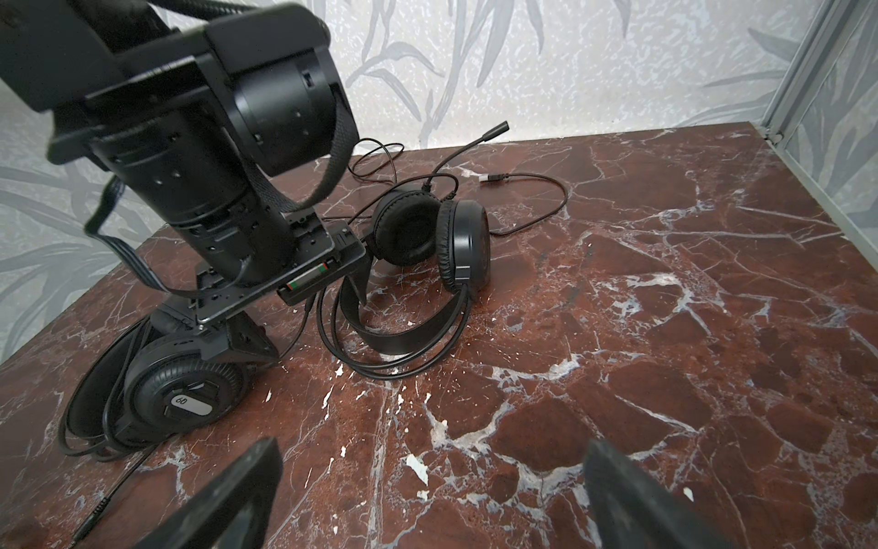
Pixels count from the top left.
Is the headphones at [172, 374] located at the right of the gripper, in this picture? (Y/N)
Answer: N.
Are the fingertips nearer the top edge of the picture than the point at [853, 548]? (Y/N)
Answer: Y.
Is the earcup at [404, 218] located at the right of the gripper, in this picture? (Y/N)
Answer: N.
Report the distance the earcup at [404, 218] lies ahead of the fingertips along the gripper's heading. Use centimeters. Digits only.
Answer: 30.4
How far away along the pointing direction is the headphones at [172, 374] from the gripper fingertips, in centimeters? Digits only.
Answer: 15.7
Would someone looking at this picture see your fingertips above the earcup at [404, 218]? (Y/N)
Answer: N.
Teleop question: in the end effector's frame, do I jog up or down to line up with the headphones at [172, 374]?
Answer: down
